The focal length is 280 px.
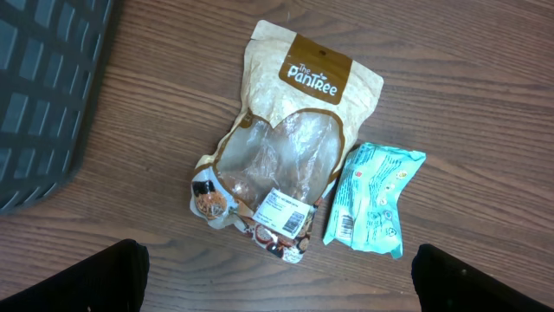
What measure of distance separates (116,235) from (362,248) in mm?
260

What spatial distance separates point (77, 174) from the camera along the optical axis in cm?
29.4

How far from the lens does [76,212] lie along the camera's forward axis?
0.293 m

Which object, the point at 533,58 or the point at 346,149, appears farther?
the point at 533,58

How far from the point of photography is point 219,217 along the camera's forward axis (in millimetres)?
276

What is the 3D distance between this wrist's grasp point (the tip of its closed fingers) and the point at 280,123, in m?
0.192

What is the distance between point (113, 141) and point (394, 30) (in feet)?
1.104

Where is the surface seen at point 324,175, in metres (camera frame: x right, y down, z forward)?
(0.048, 0.020, 0.294)

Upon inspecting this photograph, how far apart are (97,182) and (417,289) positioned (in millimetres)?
312

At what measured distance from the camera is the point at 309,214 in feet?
0.939

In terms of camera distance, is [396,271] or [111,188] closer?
[111,188]

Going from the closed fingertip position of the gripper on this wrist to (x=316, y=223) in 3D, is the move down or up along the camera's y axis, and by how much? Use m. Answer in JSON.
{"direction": "down", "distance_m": 0.040}

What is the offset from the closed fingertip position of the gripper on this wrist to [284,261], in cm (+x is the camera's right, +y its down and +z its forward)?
(0.8, 8.2, 21.5)

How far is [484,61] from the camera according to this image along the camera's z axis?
33.2 cm

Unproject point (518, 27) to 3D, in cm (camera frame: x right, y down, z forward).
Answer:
(29.1, -15.6, 33.7)

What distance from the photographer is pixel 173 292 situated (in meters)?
0.301

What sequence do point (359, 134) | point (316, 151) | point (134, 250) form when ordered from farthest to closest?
point (359, 134) > point (316, 151) > point (134, 250)

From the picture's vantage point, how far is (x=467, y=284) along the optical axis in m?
0.070

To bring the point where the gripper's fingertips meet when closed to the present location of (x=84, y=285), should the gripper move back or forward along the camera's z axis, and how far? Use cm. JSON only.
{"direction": "back", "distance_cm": 2.7}

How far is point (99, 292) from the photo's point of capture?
0.075 metres

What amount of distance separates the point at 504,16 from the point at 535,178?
19.8 centimetres

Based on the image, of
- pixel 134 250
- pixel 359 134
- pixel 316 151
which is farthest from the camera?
pixel 359 134

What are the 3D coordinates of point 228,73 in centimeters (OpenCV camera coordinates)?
(-5.4, -9.1, 30.8)

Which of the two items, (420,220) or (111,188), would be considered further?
(420,220)

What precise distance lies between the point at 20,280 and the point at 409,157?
41.8cm

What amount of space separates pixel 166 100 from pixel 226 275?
0.199 meters

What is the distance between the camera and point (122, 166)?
0.297 m
